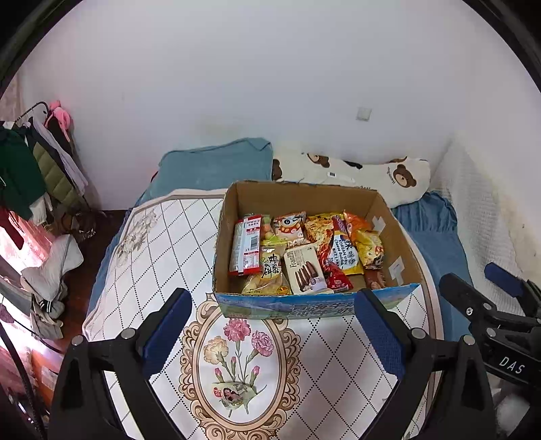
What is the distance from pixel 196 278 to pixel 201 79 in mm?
1030

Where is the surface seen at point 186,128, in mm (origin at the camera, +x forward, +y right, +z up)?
(1069, -515, 609)

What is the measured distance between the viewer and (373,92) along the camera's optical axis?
0.853m

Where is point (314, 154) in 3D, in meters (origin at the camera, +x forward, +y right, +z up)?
(1.180, 0.254, 0.453)

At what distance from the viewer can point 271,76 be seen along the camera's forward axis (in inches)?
33.46

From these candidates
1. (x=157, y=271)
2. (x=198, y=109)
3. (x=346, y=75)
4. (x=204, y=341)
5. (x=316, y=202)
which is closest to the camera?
(x=204, y=341)

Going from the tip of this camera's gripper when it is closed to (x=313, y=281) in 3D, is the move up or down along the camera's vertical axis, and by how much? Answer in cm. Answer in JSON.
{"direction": "down", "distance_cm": 5.5}

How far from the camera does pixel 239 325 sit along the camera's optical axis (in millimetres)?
332

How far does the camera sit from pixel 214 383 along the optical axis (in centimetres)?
27.1

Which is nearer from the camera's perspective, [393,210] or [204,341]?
[204,341]

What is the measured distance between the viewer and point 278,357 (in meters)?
0.304

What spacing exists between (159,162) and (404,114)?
1.578m

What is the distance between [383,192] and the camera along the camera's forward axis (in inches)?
40.40

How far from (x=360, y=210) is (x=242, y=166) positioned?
786 mm

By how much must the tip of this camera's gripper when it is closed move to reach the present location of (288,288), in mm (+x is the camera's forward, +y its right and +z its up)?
(216, 28, -66)

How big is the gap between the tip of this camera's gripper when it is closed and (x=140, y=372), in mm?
96

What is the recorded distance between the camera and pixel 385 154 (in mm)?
1128

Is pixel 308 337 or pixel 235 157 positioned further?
pixel 235 157

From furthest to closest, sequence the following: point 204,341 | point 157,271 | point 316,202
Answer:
point 316,202 > point 157,271 > point 204,341

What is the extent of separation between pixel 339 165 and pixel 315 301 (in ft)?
3.427

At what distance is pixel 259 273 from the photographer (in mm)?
357

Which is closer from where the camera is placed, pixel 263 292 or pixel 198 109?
pixel 263 292

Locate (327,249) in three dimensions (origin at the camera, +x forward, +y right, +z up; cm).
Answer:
(39.9, 10.9, -3.8)

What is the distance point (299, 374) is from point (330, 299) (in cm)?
15.0

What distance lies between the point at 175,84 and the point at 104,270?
1020 mm

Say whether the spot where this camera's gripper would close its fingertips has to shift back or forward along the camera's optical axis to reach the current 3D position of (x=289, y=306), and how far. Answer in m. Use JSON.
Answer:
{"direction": "forward", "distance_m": 0.153}

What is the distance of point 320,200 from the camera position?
45.1 cm
